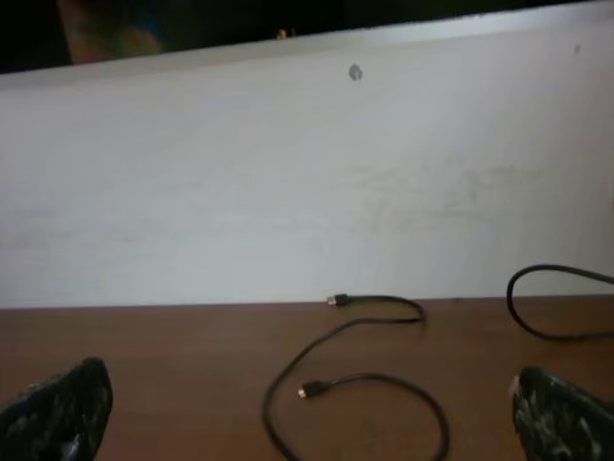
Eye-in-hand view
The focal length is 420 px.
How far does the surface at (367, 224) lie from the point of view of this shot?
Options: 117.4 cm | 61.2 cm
61.2 cm
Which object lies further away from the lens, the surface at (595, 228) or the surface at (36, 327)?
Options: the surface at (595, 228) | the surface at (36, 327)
the surface at (36, 327)
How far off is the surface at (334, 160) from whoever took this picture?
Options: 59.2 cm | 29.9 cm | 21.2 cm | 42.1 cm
59.2 cm
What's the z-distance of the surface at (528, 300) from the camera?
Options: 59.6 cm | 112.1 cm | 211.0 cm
59.6 cm
